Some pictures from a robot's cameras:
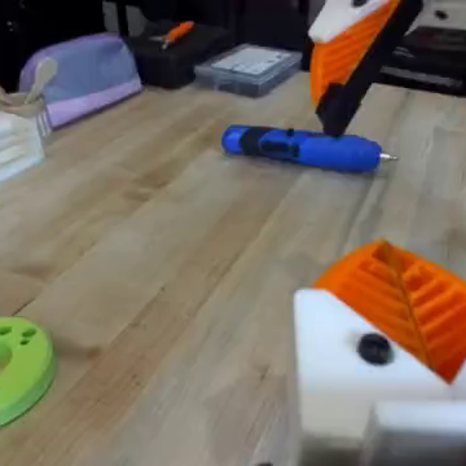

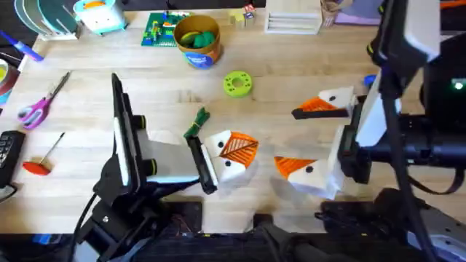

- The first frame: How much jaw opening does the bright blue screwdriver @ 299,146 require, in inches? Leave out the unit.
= 2
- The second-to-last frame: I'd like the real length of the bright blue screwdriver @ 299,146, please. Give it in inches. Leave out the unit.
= 9
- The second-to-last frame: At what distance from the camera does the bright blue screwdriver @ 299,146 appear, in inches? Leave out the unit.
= 24
